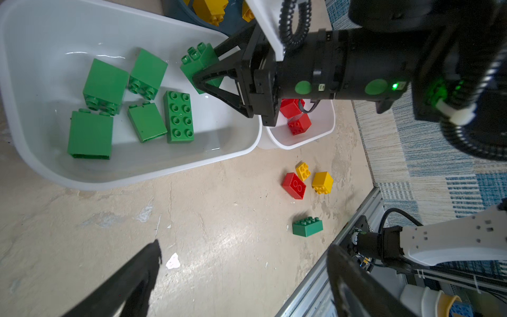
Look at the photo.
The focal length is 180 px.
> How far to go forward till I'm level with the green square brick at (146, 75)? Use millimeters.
about 168 mm
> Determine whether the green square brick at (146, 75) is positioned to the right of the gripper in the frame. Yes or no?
no
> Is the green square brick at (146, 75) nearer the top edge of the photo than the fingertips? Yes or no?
yes
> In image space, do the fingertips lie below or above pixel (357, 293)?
above
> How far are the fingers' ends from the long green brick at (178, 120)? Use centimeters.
about 19.0 cm
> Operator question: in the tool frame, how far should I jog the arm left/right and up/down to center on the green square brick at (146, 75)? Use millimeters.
113 mm to the left, 71 mm up
